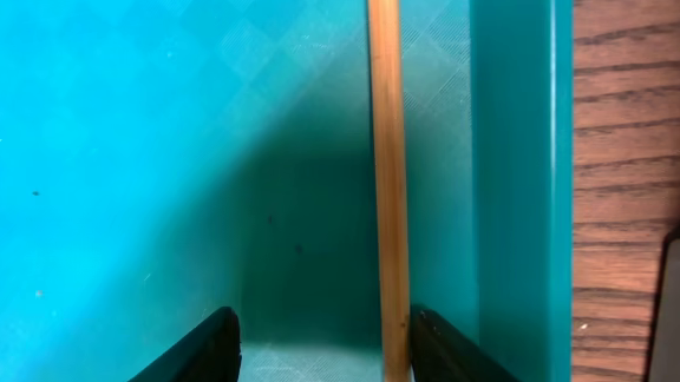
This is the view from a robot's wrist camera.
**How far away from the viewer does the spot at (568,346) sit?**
Close to 8.6 centimeters.

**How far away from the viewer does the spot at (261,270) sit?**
Close to 10.3 centimeters.

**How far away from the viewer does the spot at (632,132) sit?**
Close to 9.5 centimeters.

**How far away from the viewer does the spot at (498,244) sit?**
Close to 9.3 centimeters.

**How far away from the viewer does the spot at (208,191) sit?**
Close to 10.2 centimeters.

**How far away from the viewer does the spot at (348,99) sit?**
Close to 9.7 centimeters.

